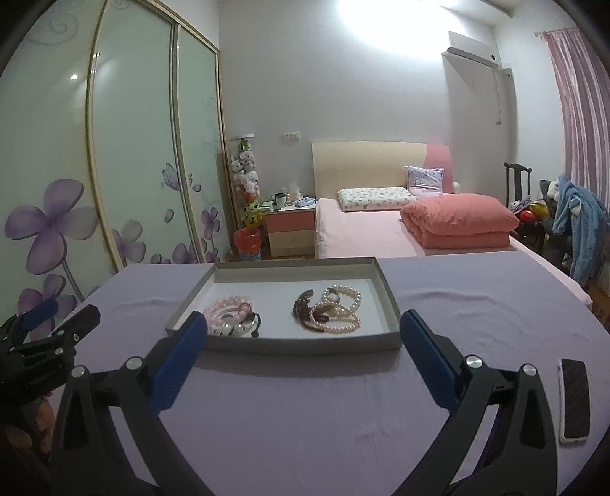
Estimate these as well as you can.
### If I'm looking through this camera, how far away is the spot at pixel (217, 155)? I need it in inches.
78.1 in.

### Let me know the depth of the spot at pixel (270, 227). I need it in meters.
2.112 m.

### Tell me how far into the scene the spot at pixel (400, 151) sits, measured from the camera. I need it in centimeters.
201.2 cm.

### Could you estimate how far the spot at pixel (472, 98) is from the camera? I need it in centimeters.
171.3 cm.

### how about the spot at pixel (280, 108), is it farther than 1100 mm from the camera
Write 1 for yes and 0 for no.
1

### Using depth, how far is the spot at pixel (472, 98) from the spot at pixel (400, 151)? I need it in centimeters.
126.2 cm.

